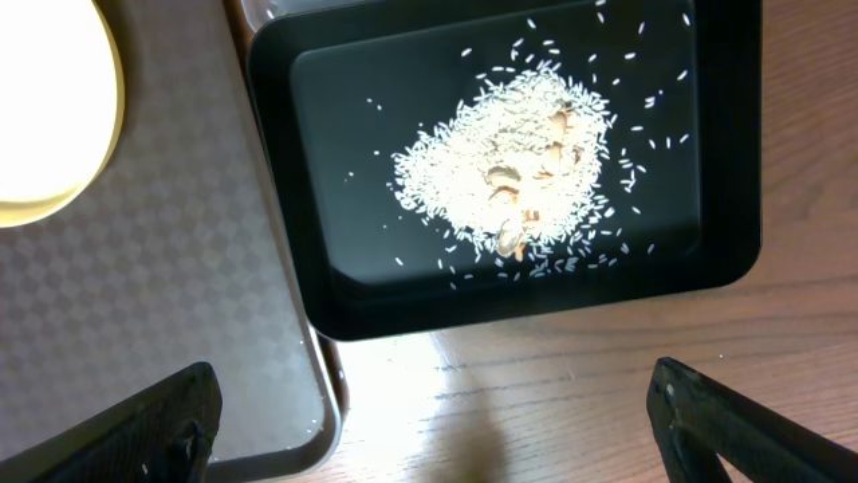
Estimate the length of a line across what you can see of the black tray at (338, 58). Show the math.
Actual size: about 28.2 cm
Edges: (274, 183), (760, 118)
Size in the image = sqrt((760 - 274)^2 + (183 - 118)^2) = 490 px
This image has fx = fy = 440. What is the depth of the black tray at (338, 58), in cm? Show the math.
Depth = focal length * actual size / size in the image = 440 * 28.2 / 490 = 25.3 cm
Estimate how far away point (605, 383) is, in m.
0.319
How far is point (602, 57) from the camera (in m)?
0.266
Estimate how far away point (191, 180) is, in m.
0.286
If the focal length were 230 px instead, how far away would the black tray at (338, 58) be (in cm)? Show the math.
Depth = focal length * actual size / size in the image = 230 * 28.2 / 490 = 13.2 cm
